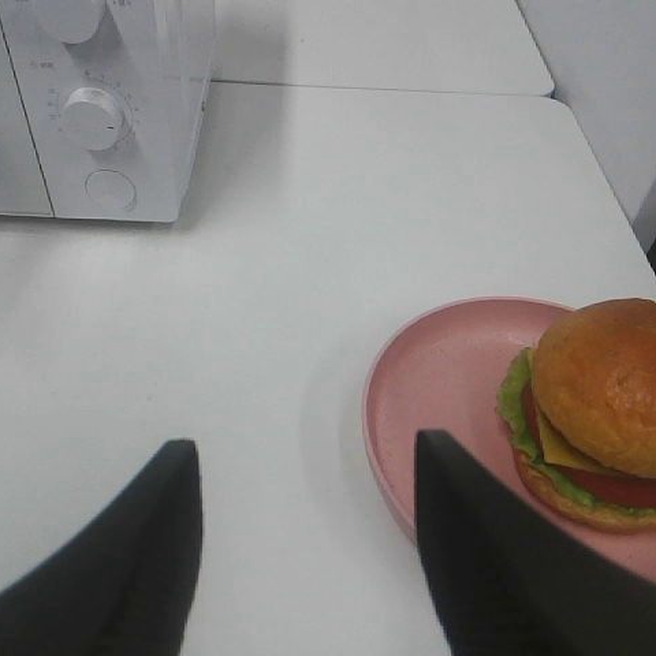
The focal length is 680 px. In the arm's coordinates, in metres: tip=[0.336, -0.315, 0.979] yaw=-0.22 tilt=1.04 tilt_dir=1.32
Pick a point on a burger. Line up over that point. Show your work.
Burger: at (621, 410)
Spot straight below the gripper: below the picture
Gap right in the picture ≈ 0.162 m
Gap up in the picture ≈ 0.108 m
Picture right, in the arm's axes = (cos(yaw), sin(yaw)) = (cos(-0.22), sin(-0.22)) = (0.976, -0.218)
Picture up, in the arm's axes = (-sin(yaw), cos(yaw)) = (0.218, 0.976)
Move = gap right × picture right + gap up × picture up = 0.162 × (0.976, -0.218) + 0.108 × (0.218, 0.976) = (0.182, 0.070) m
Goal = tip + move = (0.336, -0.315) + (0.182, 0.070) = (0.518, -0.245) m
Length of the move = √(0.182² + 0.070²) = 0.195 m
Lined up before moving (within 0.02 m)? 0.195 ≥ 0.02, so no
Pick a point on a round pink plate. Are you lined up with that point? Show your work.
Round pink plate: at (416, 395)
Spot straight below the gripper: below the picture
Gap right in the picture ≈ 0.092 m
Gap up in the picture ≈ 0.167 m
Picture right, in the arm's axes = (cos(yaw), sin(yaw)) = (cos(-0.22), sin(-0.22)) = (0.976, -0.218)
Picture up, in the arm's axes = (-sin(yaw), cos(yaw)) = (0.218, 0.976)
Move = gap right × picture right + gap up × picture up = 0.092 × (0.976, -0.218) + 0.167 × (0.218, 0.976) = (0.126, 0.143) m
Goal = tip + move = (0.336, -0.315) + (0.126, 0.143) = (0.462, -0.172) m
Length of the move = √(0.126² + 0.143²) = 0.191 m
Lined up (within 0.02 m)? 0.191 ≥ 0.02, so no
